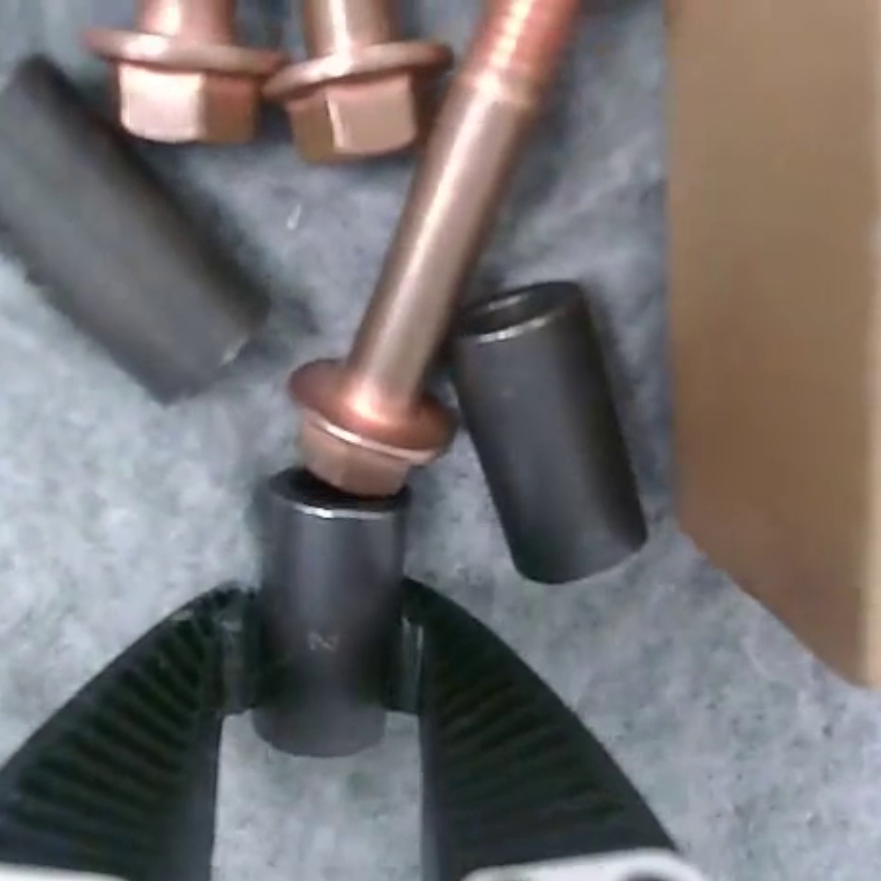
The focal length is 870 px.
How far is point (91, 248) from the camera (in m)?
0.090
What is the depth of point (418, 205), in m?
0.094
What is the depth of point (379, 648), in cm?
11.2
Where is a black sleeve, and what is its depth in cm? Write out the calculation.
Position in the image: (327, 582)
Edges: (259, 608), (398, 617)
Size in the image = sqrt((398 - 259)^2 + (617 - 608)^2) = 139 px
Actual size ≈ 1.8 cm
Depth = focal length * actual size / size in the image = 870 * 1.8 / 139 = 11.3 cm
